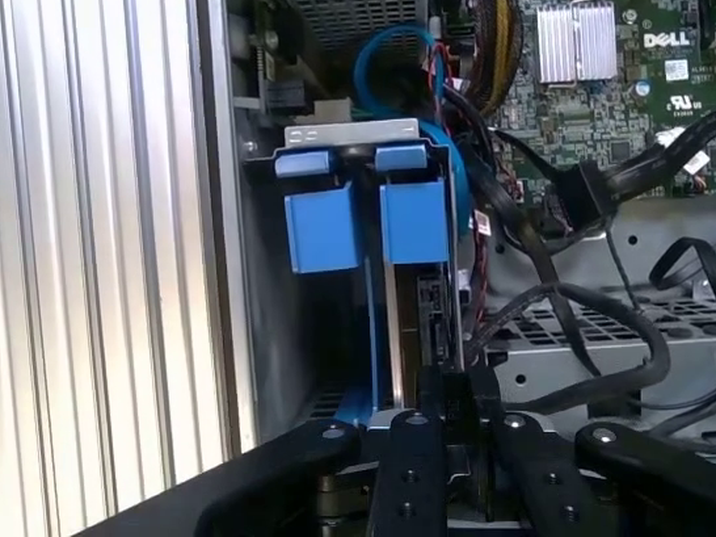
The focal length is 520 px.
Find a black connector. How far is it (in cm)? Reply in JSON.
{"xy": [585, 194], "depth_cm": 29.3}
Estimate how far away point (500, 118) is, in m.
0.302
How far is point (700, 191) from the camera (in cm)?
28.9
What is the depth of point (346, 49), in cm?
24.3
